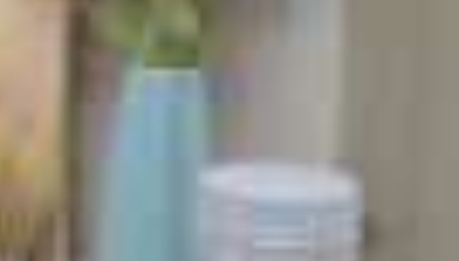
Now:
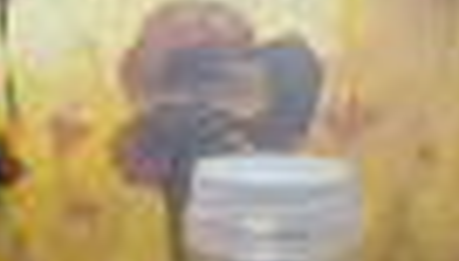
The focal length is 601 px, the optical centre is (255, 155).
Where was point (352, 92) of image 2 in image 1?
out of view
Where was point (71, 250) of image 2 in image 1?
out of view
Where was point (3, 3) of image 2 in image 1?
out of view
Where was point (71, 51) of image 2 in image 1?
out of view
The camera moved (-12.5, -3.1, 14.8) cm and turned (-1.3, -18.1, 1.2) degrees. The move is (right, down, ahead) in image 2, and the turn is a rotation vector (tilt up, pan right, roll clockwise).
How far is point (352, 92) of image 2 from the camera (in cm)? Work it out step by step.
Match in image 1: out of view, so can't triangulate
Estimated depth ≈ 32.8 cm
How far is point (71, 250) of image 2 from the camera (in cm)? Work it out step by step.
Match in image 1: out of view, so can't triangulate
Estimated depth ≈ 35.0 cm
